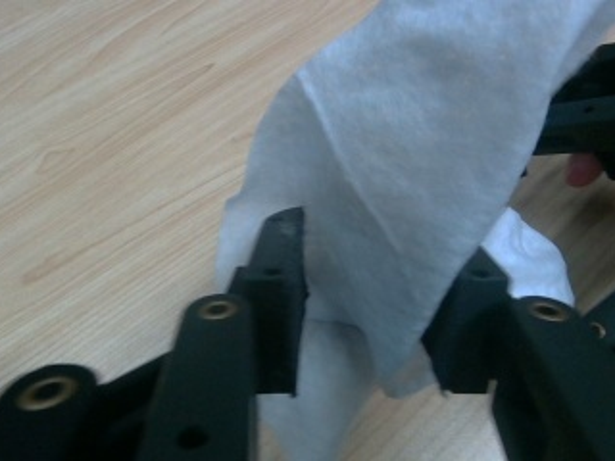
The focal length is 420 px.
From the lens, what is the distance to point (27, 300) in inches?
7.30

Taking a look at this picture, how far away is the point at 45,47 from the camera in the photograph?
0.875 feet

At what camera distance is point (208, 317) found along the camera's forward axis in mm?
70

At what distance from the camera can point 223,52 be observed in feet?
0.827

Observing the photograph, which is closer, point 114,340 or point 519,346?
point 519,346

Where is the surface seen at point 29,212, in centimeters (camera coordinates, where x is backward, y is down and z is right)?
(-20.8, -0.9, -13.7)

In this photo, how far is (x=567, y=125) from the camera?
14.2 centimetres

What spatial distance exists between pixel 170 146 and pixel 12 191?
82 mm

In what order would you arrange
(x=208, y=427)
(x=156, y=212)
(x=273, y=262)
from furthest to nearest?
(x=156, y=212) > (x=273, y=262) > (x=208, y=427)

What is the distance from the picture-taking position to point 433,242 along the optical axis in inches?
3.05

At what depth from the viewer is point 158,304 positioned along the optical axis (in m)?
0.180

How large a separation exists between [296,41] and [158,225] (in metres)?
0.141

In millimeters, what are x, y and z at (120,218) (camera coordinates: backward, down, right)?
(-202, -6, -90)

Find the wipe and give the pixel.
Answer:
[412, 156]

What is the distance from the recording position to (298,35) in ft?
0.835

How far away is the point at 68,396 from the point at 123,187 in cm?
17.0

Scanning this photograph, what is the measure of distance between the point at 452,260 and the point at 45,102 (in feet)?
0.844

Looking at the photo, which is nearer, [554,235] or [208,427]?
[208,427]
